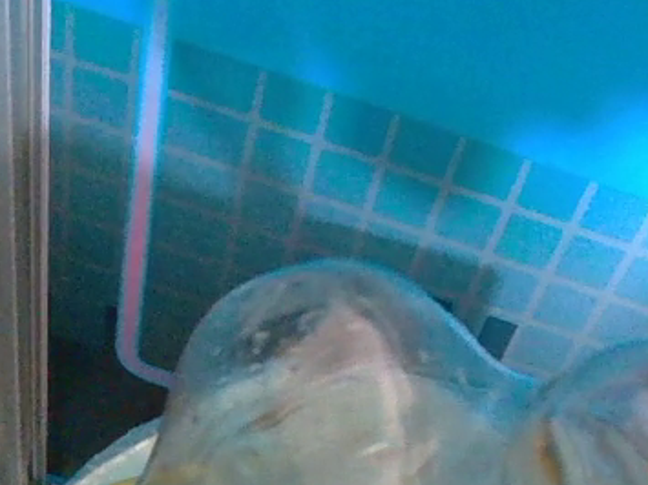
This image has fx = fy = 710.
Q: Depth reading at pixel (x=585, y=232)?
A: 38.7cm.
Q: Tell me the distance between pixel (x=585, y=232) and pixel (x=616, y=62).
A: 9.7cm.
Q: How far away from the viewer does pixel (x=616, y=62) sit?
A: 33.7cm.
Q: Distance from pixel (x=530, y=119) to pixel (x=123, y=409)?
A: 38.0cm.
